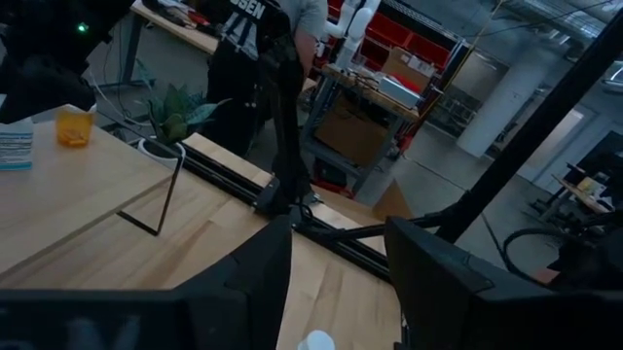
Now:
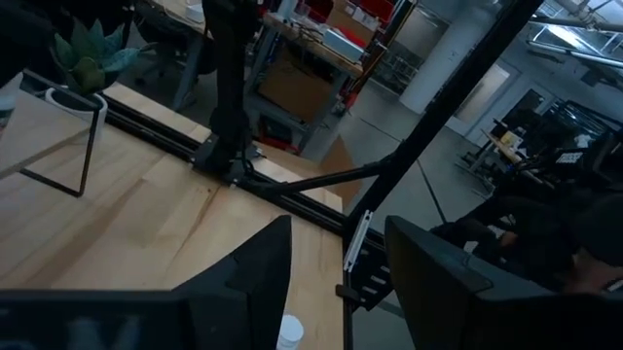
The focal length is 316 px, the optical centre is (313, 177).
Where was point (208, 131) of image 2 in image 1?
[270, 176]
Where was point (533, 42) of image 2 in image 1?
[611, 81]
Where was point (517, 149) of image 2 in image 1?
[599, 197]
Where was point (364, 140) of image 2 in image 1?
[420, 184]
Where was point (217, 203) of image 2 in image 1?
hidden
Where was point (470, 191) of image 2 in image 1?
[544, 243]
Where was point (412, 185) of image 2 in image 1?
[474, 235]
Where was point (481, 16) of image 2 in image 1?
[546, 57]
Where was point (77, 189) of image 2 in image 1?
[156, 228]
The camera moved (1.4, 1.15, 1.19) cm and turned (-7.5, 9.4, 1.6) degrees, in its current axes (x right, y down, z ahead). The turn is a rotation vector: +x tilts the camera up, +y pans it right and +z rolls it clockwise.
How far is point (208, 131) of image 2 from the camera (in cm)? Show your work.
Match in image 1: (270, 176)
Lens distortion: small
Without the rotation = (270, 176) rotated by (7.5, -9.4, -1.6) degrees = (214, 135)
Disparity in x = 214 - 208 = 6 px, too small to triangulate
Depth by eye ≈ 89.2 cm
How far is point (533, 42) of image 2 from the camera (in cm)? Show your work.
Match in image 1: (611, 81)
Lens distortion: small
Without the rotation = (611, 81) rotated by (7.5, -9.4, -1.6) degrees = (533, 42)
Disparity in x = 533 - 533 = 0 px, too small to triangulate
Depth by eye ≈ 546.5 cm
